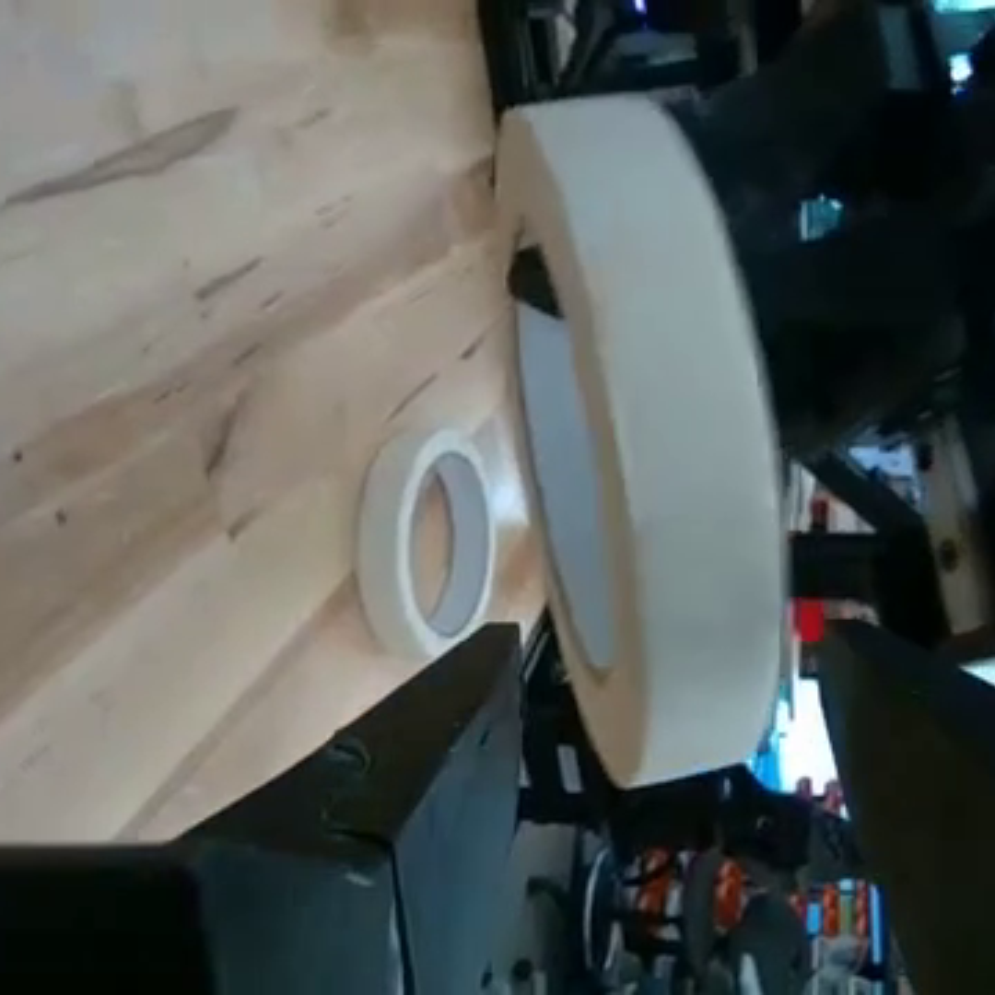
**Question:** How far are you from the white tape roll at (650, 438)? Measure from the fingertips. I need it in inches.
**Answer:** About 1.1 in.

